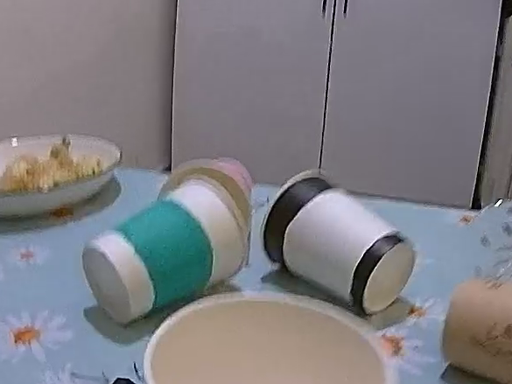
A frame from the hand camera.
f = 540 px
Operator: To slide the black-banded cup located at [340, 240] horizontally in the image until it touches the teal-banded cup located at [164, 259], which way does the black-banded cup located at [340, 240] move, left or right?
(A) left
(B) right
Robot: A
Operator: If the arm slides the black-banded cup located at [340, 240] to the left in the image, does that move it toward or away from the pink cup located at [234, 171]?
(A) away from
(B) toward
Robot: B
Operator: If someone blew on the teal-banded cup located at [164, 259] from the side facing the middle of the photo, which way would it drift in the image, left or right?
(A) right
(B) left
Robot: B
